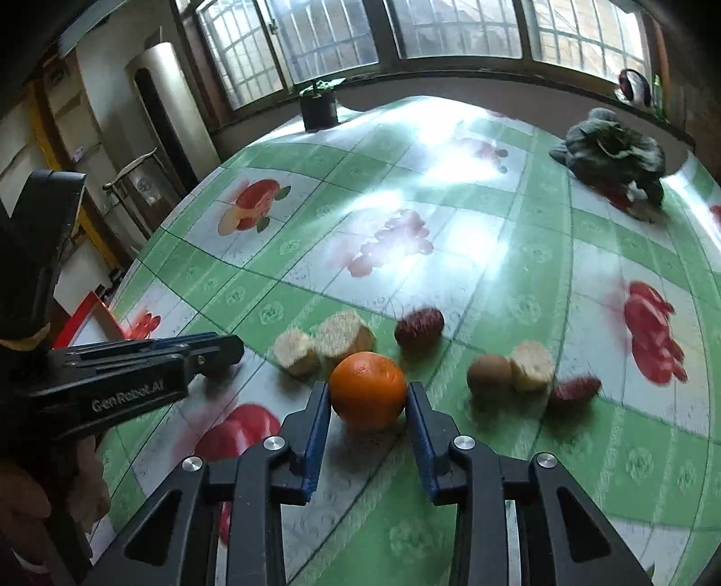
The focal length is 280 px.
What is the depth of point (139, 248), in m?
1.468
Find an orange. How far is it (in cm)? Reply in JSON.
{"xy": [366, 383], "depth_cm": 10.9}
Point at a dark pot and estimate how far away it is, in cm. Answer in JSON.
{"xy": [319, 111], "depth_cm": 34.6}
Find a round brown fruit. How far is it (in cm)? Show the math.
Pixel: (419, 330)
Edges: (396, 338), (443, 322)
Apparent span = √((443 - 396)² + (338 - 322)²) = 50 px
True span ≈ 2.7 cm
Depth = focal length × true span / apparent span = 280 × 2.7 / 50 = 15.1 cm
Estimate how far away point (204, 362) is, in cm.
13.4
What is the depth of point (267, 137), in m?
0.389
